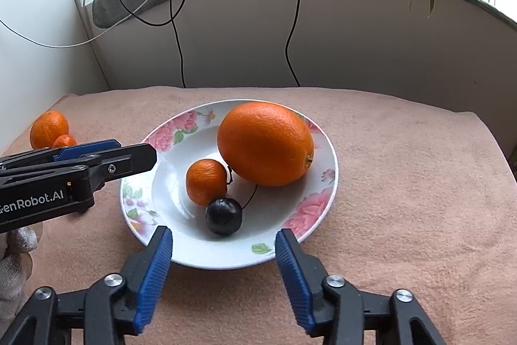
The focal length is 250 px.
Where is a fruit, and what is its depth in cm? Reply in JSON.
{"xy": [265, 142], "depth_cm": 16.3}
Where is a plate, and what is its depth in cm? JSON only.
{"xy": [154, 198], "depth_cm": 19.8}
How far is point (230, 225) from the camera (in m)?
0.166
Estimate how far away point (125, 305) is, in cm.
6.6
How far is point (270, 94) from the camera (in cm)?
31.4
